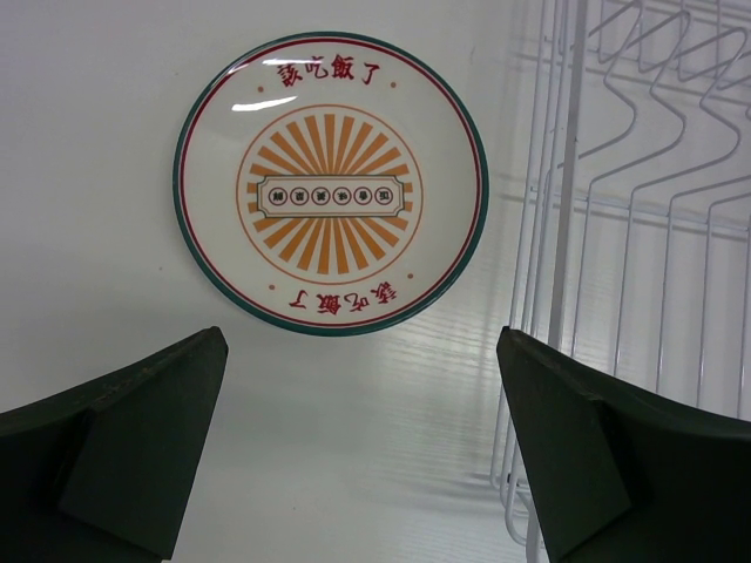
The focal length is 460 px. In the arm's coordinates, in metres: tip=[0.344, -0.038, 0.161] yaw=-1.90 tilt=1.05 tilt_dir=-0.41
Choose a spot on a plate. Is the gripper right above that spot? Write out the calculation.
Plate: pixel (330, 182)
Spot straight below the gripper: (338, 349)
Error right in the picture: about -0.006 m
Error up in the picture: about 0.110 m
Picture right, in the arm's axes = (cos(yaw), sin(yaw)) = (cos(-1.90), sin(-1.90)) = (-0.323, -0.946)
Picture up, in the arm's axes = (-sin(yaw), cos(yaw)) = (0.946, -0.323)
Move = error right * picture right + error up * picture up = -0.006 * (-0.323, -0.946) + 0.110 * (0.946, -0.323) = (0.106, -0.030) m
Target = tip + move = (0.344, -0.038) + (0.106, -0.030) = (0.450, -0.068) m
Distance to move = sqrt(0.106^2 + (-0.030)^2) = 0.110 m
Lined up (within 0.02 m)? 0.110 >= 0.02, so no
